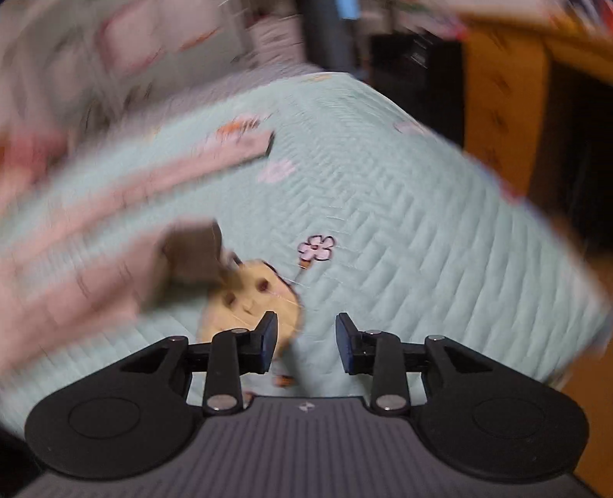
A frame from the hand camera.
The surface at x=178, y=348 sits 7.9 cm from the camera.
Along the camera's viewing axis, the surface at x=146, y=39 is 164.8 cm out.
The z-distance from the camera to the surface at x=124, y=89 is 187.1 cm.
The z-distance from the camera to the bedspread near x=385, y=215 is 25.4 cm.
